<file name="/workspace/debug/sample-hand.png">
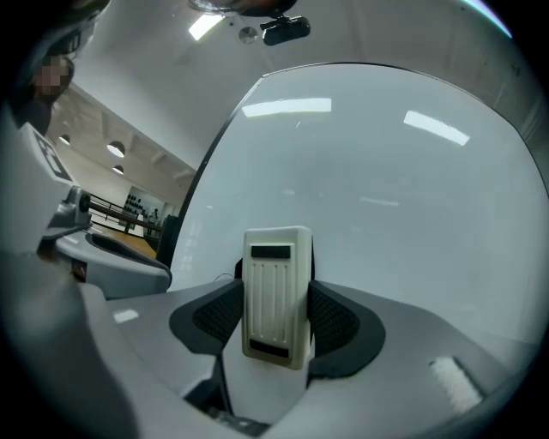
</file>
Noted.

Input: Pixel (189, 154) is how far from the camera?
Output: 1949 millimeters
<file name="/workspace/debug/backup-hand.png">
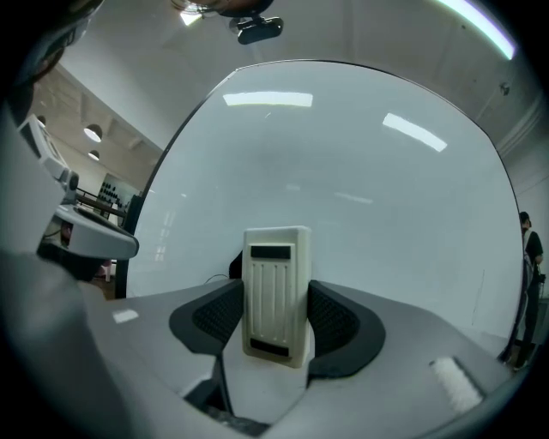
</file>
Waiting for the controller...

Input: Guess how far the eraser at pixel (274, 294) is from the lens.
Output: 81 millimeters
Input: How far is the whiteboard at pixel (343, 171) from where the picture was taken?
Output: 134 millimeters
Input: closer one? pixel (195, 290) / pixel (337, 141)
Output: pixel (195, 290)
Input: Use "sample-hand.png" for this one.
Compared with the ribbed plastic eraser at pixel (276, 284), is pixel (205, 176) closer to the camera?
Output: no
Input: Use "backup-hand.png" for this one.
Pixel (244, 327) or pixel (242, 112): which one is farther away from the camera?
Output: pixel (242, 112)
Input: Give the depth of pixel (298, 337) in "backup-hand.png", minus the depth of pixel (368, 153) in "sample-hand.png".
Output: -52 millimeters
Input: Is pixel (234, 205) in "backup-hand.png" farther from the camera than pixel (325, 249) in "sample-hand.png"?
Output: yes
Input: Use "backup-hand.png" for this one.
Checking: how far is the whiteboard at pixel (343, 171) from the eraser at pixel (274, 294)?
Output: 141 millimeters
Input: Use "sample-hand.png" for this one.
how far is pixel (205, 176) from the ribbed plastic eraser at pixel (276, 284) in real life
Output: 216 millimeters
